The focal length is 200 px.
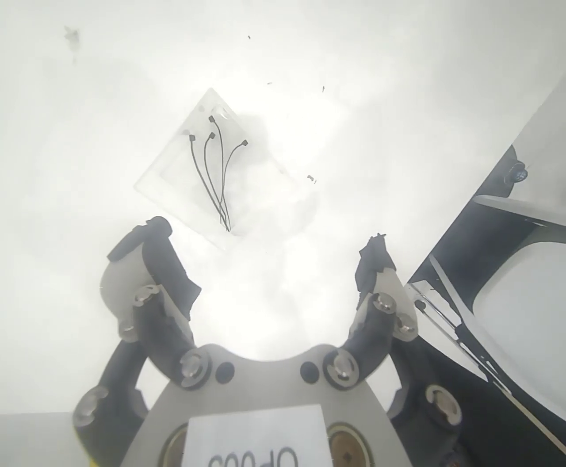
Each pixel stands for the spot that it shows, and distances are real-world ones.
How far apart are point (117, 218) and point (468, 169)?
39.0cm

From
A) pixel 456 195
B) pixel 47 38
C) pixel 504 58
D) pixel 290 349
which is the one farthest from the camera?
pixel 290 349

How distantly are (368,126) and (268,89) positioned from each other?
0.10 m

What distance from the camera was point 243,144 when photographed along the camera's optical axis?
0.19m

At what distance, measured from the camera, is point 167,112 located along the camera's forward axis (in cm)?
16.9

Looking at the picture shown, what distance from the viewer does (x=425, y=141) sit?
20.6cm

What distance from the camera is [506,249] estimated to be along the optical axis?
34.5cm

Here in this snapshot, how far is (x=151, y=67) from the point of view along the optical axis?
15.6cm

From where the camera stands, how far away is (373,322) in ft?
0.24

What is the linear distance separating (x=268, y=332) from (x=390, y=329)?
0.28m

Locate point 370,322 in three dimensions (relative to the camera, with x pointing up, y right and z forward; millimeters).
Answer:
(-34, 37, 75)

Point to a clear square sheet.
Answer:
(168, 174)

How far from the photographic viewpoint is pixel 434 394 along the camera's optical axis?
6.3 centimetres

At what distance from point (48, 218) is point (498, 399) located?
1158 millimetres

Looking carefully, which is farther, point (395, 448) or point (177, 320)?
point (177, 320)

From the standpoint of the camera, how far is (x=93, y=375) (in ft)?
1.00

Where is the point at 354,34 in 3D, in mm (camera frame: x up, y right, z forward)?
(161, 67, 161)

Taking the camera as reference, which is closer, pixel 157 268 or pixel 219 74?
pixel 157 268
